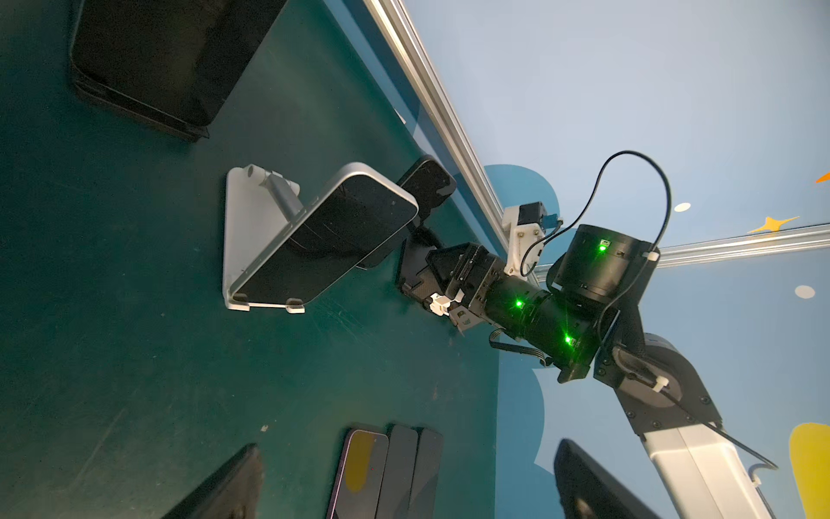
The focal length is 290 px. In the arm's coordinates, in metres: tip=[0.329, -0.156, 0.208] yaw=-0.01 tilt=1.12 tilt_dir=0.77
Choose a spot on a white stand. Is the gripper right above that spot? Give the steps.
White stand: pixel (260, 199)
Spot straight below the gripper: (172, 404)
Error right in the image ≈ 0.035 m
Error up in the image ≈ 0.153 m
Image right, in the arm's axes = (cos(yaw), sin(yaw)) = (cos(-0.01), sin(-0.01)) = (1.000, -0.010)
Image up, in the arm's axes = (-sin(yaw), cos(yaw)) = (0.010, 1.000)
Move = error right × image right + error up × image up = 0.035 × (1.000, -0.010) + 0.153 × (0.010, 1.000) = (0.037, 0.153) m
New position = tip + move = (0.329, -0.156) + (0.037, 0.153) = (0.366, -0.003) m
Length of the move = √(0.037² + 0.153²) = 0.157 m
Lined up (within 0.02 m)? 0.157 ≥ 0.02, so no
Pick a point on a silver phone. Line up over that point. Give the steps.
Silver phone: pixel (364, 208)
Spot straight below the gripper: (172, 404)
Error right in the image ≈ 0.040 m
Error up in the image ≈ 0.113 m
Image right, in the arm's axes = (cos(yaw), sin(yaw)) = (cos(-0.01), sin(-0.01)) = (1.000, -0.010)
Image up, in the arm's axes = (-sin(yaw), cos(yaw)) = (0.010, 1.000)
Move = error right × image right + error up × image up = 0.040 × (1.000, -0.010) + 0.113 × (0.010, 1.000) = (0.041, 0.113) m
New position = tip + move = (0.329, -0.156) + (0.041, 0.113) = (0.370, -0.043) m
Length of the move = √(0.041² + 0.113²) = 0.120 m
Lined up already (within 0.02 m)? 0.120 ≥ 0.02, so no
